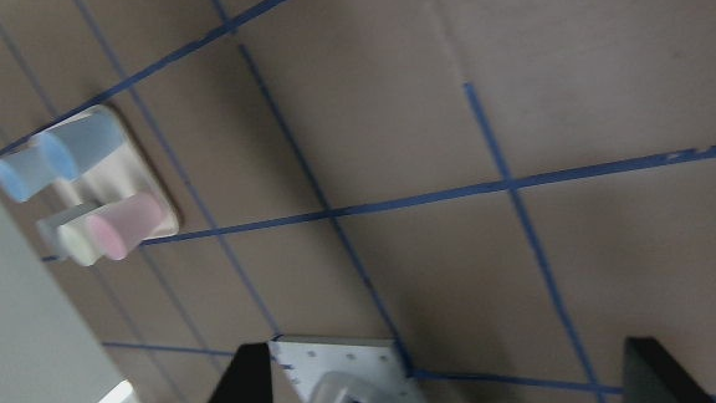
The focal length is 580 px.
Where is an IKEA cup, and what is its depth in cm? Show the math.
Pixel: (26, 173)
Opposite edges: (12, 154), (37, 192)
Span in pixels = √((37 − 12)² + (192 − 154)²) = 45 px
True span ≈ 7.0 cm
Distance from the camera = focal length × true span / span in pixels = 580 × 7.0 / 45 = 90.2 cm
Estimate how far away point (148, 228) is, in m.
0.847
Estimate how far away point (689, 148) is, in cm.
42.6
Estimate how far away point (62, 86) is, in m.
0.857
